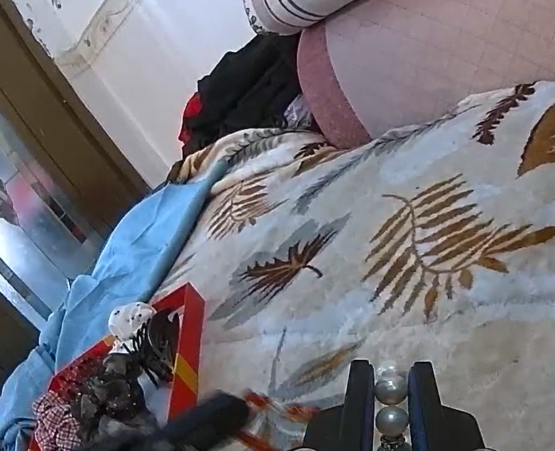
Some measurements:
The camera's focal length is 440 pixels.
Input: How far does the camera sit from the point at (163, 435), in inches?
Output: Approx. 7.2 in
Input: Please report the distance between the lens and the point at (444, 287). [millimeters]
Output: Approx. 268 mm
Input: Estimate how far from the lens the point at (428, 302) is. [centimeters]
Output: Approx. 26.8 cm
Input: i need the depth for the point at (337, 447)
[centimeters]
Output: Approx. 8.2 cm
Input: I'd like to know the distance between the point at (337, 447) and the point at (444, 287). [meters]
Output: Approx. 0.211 m
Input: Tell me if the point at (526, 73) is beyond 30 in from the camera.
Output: No
